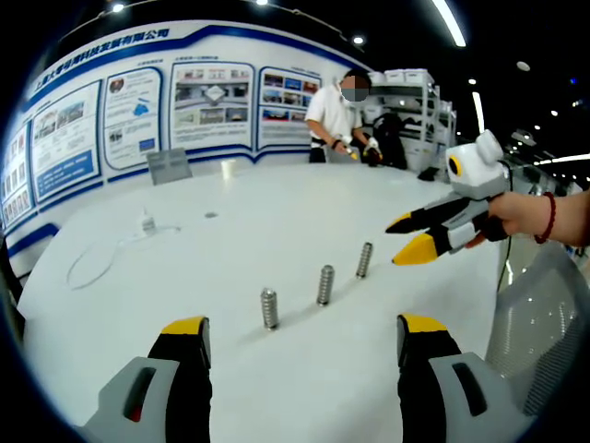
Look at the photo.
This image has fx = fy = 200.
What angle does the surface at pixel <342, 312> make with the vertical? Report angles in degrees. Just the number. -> 90
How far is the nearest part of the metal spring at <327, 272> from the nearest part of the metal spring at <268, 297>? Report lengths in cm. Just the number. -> 5.8
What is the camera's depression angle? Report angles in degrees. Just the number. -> 25
